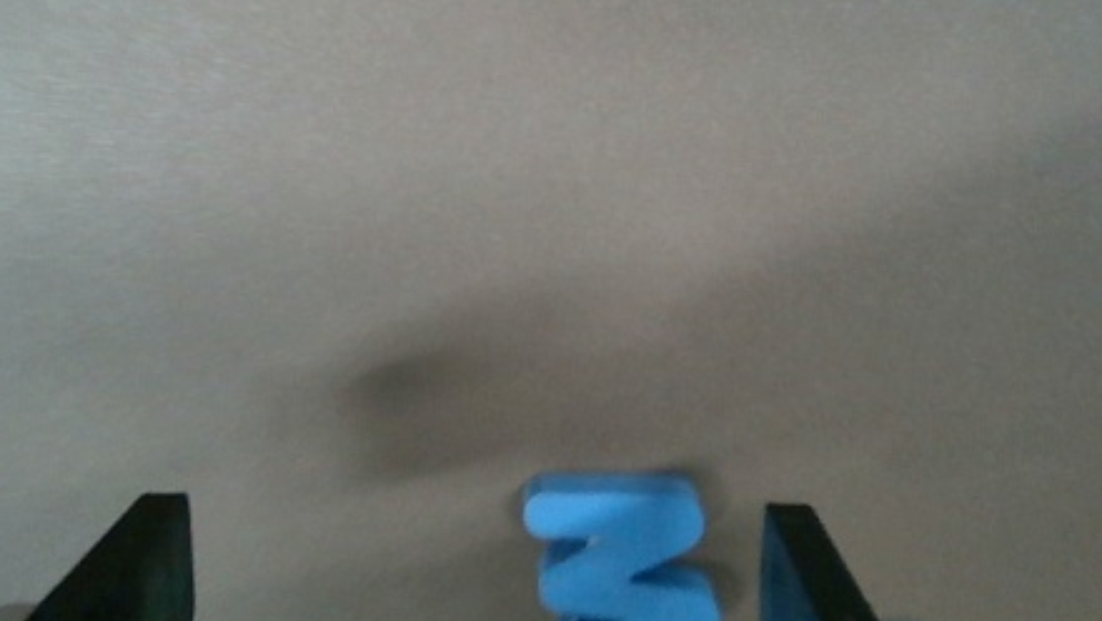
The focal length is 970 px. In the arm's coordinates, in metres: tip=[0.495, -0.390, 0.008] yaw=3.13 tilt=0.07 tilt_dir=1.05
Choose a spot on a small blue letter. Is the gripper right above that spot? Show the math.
Small blue letter: pixel (619, 577)
Spot straight below the gripper: (486, 505)
Gap right in the image ≈ 0.025 m
Gap up in the image ≈ -0.011 m
Image right, in the arm's axes = (cos(yaw), sin(yaw)) = (cos(3.13), sin(3.13)) = (-1.000, 0.012)
Image up, in the arm's axes = (-sin(yaw), cos(yaw)) = (-0.012, -1.000)
Move = gap right * image right + gap up * image up = 0.025 * (-1.000, 0.012) + (-0.011) * (-0.012, -1.000) = (-0.025, 0.011) m
New position = tip + move = (0.495, -0.390) + (-0.025, 0.011) = (0.470, -0.379) m
Length of the move = sqrt((-0.025)^2 + 0.011^2) = 0.027 m
Lined up (within 0.02 m)? 0.027 >= 0.02, so no
